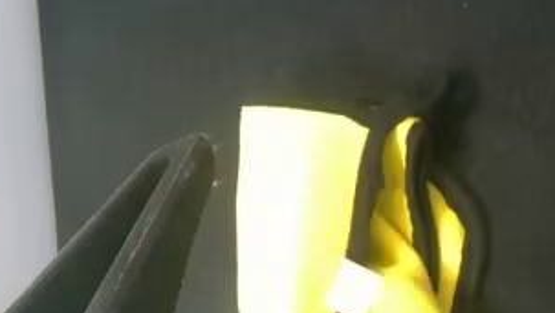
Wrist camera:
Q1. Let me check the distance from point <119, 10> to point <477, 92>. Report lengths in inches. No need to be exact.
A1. 15 inches

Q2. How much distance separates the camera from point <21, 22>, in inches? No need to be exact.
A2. 28 inches

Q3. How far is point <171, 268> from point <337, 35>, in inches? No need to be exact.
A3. 10 inches

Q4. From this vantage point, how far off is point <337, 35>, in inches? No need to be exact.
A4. 14 inches

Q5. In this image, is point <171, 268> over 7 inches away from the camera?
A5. No

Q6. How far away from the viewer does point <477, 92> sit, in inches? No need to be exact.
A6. 11 inches

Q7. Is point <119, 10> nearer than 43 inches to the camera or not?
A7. Yes

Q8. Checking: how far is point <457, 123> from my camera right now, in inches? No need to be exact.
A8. 11 inches

